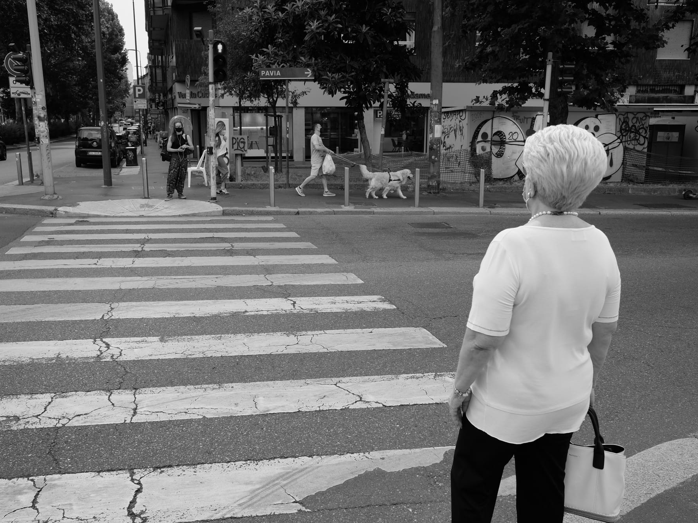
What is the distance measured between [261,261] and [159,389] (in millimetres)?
4568

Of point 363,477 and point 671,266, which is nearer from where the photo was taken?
point 363,477

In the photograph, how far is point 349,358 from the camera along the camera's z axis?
530cm

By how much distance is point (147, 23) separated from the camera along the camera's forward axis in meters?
60.4

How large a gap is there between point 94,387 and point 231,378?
3.35 feet

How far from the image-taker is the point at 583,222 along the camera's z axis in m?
2.35

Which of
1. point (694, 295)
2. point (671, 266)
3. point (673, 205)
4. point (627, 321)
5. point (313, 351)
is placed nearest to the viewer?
point (313, 351)

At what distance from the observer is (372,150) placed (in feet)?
103

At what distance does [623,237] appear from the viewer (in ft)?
39.7

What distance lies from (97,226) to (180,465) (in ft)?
30.8

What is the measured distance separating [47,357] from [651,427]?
4685mm

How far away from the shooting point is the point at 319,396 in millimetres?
4550

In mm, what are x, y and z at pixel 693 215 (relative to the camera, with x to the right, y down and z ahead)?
(8572, -1136, 15766)

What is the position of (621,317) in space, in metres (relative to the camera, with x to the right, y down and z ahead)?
(2.90, 0.60, 6.72)

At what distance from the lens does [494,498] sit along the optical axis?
7.68 feet

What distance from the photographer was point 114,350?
5.38 m

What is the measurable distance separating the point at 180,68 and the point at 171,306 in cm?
2765

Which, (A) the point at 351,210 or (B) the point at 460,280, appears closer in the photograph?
(B) the point at 460,280

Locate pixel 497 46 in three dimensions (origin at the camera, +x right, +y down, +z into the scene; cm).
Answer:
(418, -605, 1765)

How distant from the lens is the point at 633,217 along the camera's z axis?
1523 cm

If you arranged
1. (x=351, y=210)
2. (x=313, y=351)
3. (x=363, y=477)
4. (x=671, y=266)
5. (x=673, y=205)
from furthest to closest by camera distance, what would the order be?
(x=673, y=205) > (x=351, y=210) > (x=671, y=266) > (x=313, y=351) > (x=363, y=477)

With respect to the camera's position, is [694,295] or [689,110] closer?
[694,295]

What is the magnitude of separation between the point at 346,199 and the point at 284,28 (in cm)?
649
